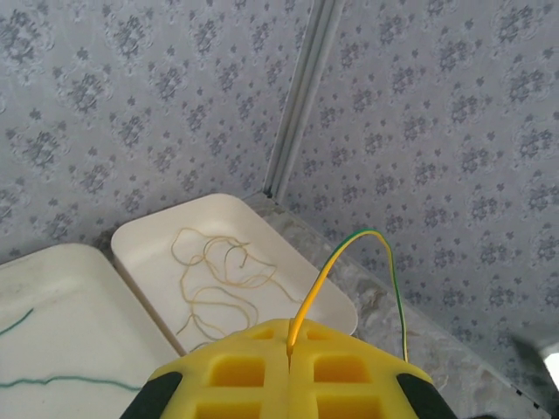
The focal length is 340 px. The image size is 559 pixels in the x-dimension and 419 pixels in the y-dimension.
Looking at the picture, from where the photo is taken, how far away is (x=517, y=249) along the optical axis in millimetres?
578

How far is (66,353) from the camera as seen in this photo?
0.452 metres

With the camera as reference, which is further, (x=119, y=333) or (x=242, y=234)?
(x=242, y=234)

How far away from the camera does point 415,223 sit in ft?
2.243

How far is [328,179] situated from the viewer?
78.5 centimetres

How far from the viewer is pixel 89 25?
375mm

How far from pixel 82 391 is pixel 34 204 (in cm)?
24.7

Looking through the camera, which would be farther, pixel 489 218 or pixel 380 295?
pixel 380 295

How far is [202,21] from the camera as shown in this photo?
47.5cm

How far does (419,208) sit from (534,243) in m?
0.193

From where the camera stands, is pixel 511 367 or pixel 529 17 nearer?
pixel 529 17

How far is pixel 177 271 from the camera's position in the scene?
597mm

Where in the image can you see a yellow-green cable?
(327,267)

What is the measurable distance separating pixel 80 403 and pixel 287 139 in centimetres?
60.6

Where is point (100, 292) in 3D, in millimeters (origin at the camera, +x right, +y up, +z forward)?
(-281, -127, 522)

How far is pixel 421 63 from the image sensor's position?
0.575 meters

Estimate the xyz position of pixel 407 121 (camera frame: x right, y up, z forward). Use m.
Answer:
(0.226, 0.161, 0.624)

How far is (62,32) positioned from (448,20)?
0.531 m
